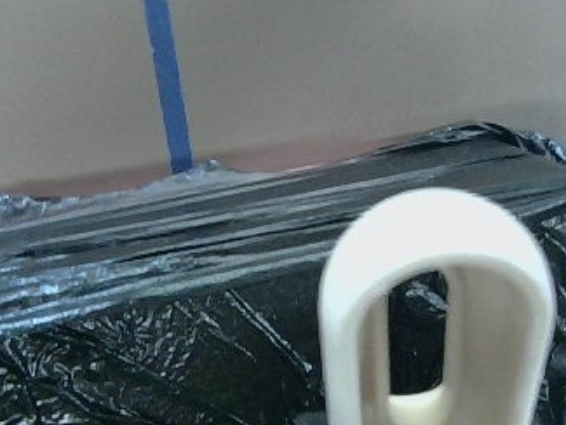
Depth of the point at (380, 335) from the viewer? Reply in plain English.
The point at (380, 335) lies at roughly 0.132 metres from the camera.
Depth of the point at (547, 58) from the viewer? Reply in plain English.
The point at (547, 58) lies at roughly 0.389 metres from the camera.
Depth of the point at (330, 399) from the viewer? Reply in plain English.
The point at (330, 399) lies at roughly 0.122 metres from the camera.
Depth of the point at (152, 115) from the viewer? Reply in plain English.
The point at (152, 115) lies at roughly 0.372 metres from the camera.
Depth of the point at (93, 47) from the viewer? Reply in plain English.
The point at (93, 47) lies at roughly 0.361 metres from the camera.
